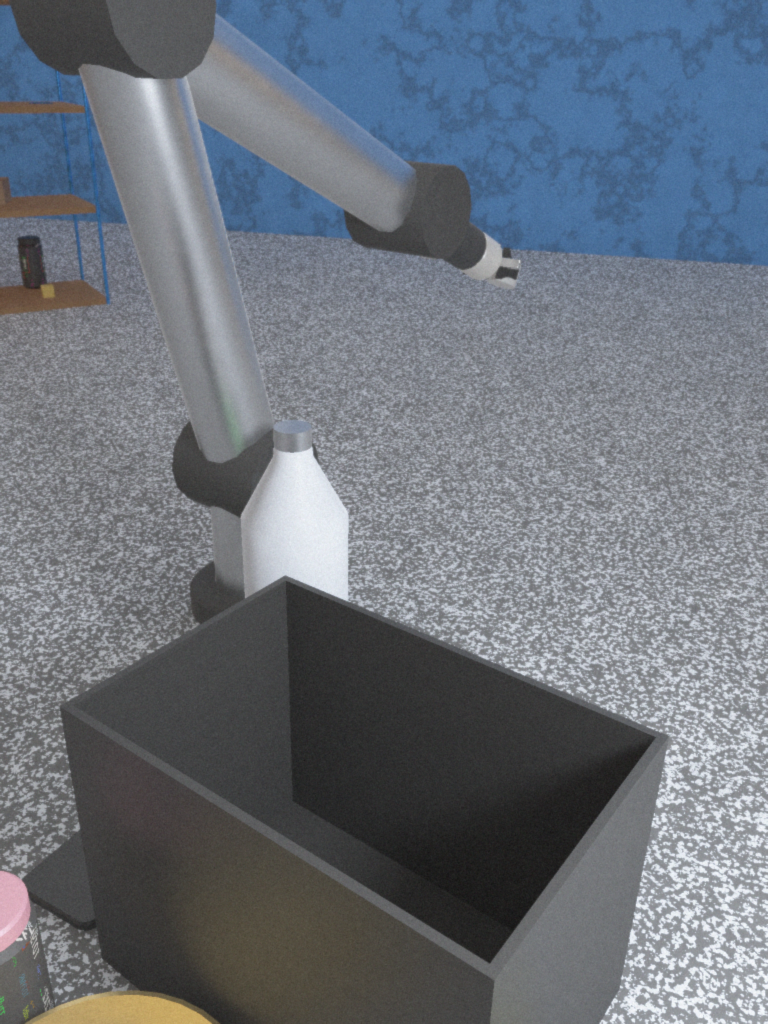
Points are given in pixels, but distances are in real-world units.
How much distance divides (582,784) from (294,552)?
10.96 inches

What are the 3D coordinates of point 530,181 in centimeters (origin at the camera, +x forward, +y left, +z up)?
(304.6, -48.5, 109.3)

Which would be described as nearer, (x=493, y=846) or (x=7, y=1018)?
(x=7, y=1018)

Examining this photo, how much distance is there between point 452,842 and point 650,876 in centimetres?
17.0

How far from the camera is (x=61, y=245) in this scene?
120.17 inches

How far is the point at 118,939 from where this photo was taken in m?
0.617

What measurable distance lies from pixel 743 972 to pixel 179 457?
685mm

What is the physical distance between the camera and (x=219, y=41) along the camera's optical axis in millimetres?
761

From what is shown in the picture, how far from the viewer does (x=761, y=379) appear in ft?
6.182

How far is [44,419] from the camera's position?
1.597m

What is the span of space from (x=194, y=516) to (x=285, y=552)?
581 millimetres

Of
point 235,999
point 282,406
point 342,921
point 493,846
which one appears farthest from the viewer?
point 282,406

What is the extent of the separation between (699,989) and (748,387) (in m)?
1.426

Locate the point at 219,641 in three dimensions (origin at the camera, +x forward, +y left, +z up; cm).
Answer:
(64.5, 11.5, -9.1)

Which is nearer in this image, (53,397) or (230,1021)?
(230,1021)

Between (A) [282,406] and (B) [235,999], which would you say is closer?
(B) [235,999]

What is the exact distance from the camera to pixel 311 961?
47.6 cm

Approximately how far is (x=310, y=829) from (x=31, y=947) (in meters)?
0.252

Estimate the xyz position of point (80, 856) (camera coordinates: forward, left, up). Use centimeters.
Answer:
(71.8, 23.7, -26.9)

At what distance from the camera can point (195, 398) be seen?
0.895 meters

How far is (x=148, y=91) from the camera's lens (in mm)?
720

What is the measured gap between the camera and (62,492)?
1333 millimetres

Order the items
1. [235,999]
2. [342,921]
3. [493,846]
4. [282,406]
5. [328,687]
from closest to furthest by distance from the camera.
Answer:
[342,921] < [235,999] < [493,846] < [328,687] < [282,406]
